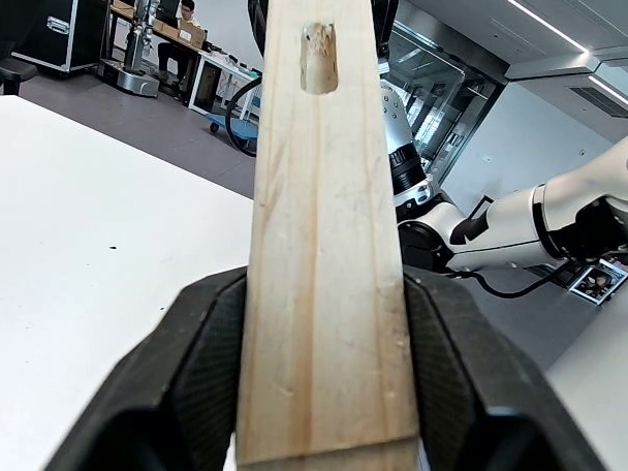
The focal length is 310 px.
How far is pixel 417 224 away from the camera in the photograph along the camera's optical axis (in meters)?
0.34

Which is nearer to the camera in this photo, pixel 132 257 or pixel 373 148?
pixel 373 148

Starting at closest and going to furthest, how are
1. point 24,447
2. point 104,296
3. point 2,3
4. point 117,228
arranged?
point 24,447 → point 104,296 → point 117,228 → point 2,3

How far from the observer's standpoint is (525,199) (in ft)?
1.01

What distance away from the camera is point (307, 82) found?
0.11 meters

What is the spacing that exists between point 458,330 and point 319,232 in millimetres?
42

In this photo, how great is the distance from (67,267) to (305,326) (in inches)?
12.98

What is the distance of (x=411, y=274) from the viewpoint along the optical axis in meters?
0.08

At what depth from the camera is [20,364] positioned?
214mm

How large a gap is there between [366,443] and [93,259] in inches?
14.01

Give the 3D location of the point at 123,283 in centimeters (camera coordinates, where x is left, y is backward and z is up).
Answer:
(19.1, -31.7, -4.9)

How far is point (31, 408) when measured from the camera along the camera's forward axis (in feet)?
0.64

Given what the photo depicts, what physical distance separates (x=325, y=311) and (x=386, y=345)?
1.7 cm

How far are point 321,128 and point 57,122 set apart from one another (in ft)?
2.15

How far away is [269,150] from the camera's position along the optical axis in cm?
9.6

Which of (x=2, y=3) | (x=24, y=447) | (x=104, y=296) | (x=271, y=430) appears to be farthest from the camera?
(x=2, y=3)

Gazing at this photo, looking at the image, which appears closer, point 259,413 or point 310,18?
point 259,413

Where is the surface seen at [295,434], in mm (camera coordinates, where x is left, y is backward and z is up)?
(4, -67, -44)

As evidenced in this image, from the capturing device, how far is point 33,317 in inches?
9.69

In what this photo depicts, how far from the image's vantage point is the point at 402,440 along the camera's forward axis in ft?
0.21

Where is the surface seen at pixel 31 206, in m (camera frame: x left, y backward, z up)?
(0.316, -0.359, 0.032)

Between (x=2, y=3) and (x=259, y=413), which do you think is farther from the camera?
(x=2, y=3)
